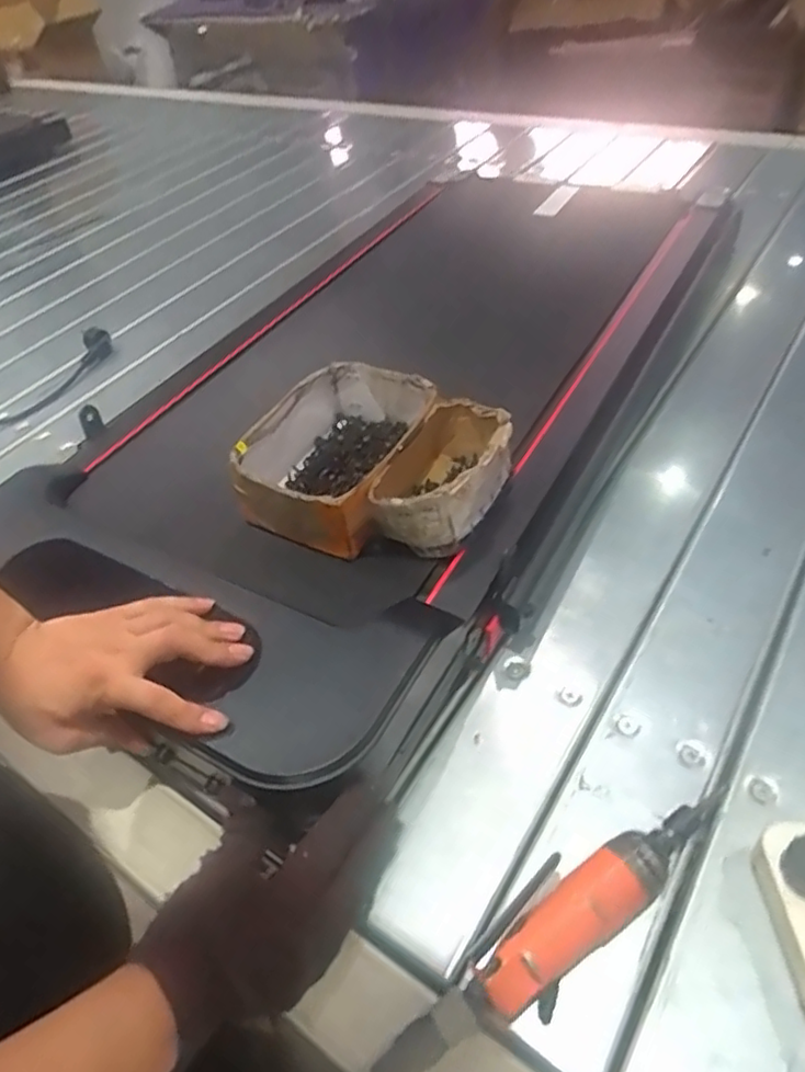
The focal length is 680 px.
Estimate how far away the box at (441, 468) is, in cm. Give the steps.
Edge pixels: (501, 408), (395, 541)
True span: about 14.6 cm
Span in pixels = sqrt((501 - 395)^2 + (541 - 408)^2) = 170 px
Distance from the camera = focal length * true span / span in pixels = 680 * 14.6 / 170 = 58.4 cm
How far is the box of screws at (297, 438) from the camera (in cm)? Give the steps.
Edge pixels: (364, 362), (279, 536)
True span: about 17.7 cm
Span in pixels = sqrt((364 - 279)^2 + (536 - 362)^2) = 194 px
Distance from the camera = focal length * true span / span in pixels = 680 * 17.7 / 194 = 62.0 cm
